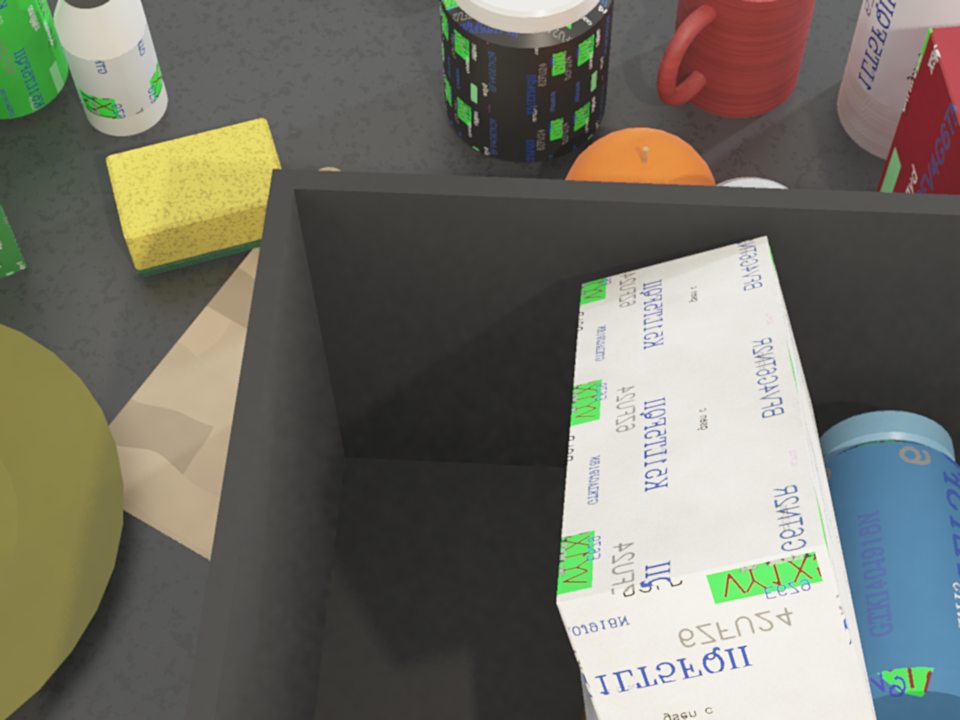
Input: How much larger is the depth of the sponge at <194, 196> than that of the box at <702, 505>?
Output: 38.4 cm
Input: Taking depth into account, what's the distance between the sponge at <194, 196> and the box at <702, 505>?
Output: 45.3 cm
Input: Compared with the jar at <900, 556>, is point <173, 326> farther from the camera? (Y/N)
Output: Y
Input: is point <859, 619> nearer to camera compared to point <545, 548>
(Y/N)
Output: Y
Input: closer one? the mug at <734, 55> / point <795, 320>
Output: point <795, 320>
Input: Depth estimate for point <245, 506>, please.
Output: 53.3 cm
